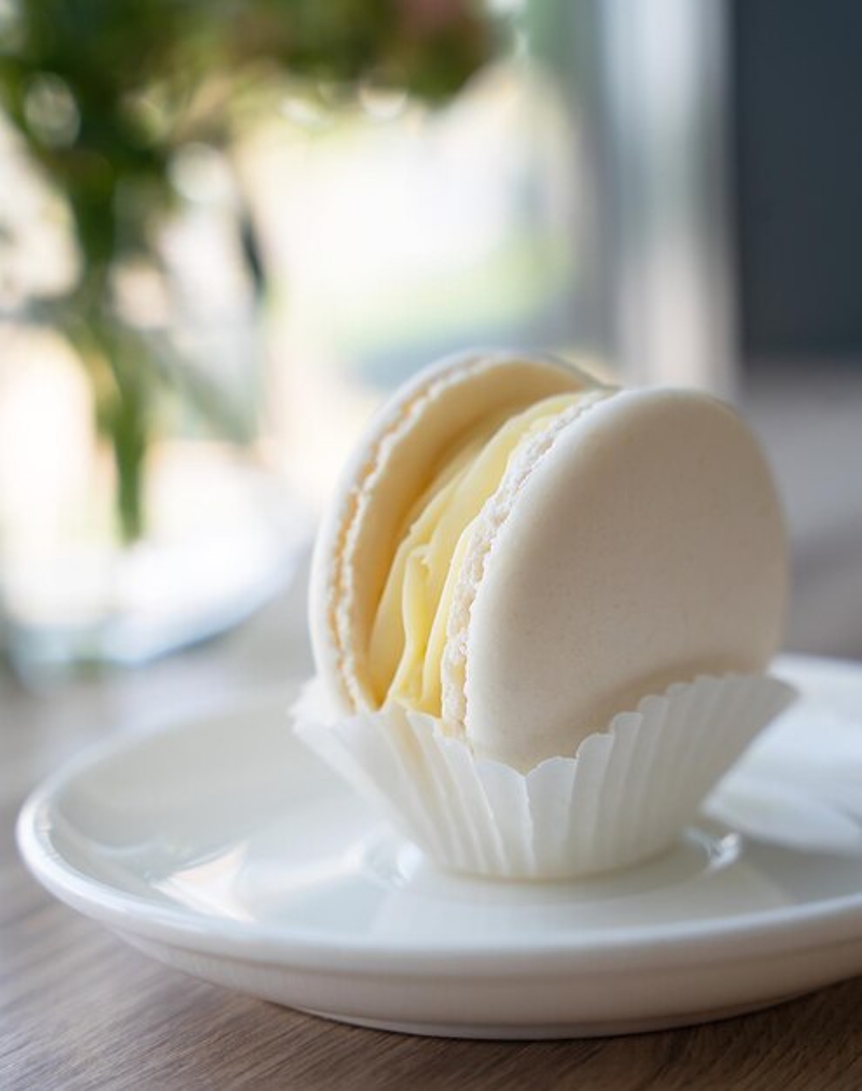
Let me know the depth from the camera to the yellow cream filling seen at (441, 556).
26.3 centimetres

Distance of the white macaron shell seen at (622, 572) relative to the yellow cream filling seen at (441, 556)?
1.9 centimetres

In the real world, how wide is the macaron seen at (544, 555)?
4.8 centimetres

